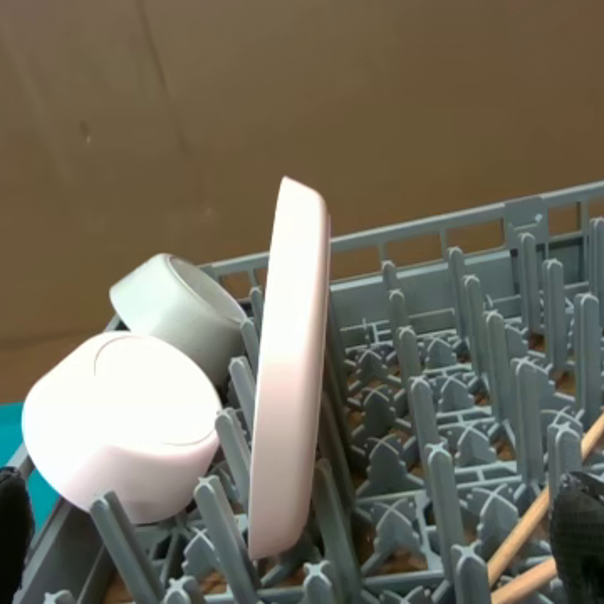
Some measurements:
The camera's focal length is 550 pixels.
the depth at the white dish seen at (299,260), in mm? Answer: 205
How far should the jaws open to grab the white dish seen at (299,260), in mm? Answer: 23
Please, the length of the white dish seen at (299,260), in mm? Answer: 150
